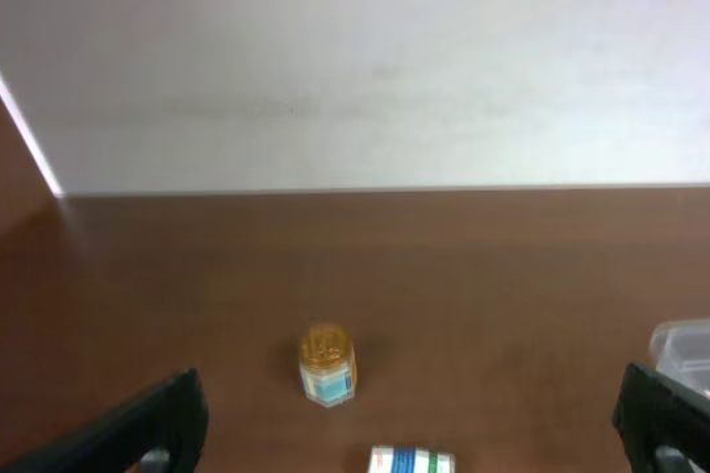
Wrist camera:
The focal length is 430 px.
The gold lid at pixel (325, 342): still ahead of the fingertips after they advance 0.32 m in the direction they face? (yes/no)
No
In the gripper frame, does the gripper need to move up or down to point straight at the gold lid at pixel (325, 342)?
Down
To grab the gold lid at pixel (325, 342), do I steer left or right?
left
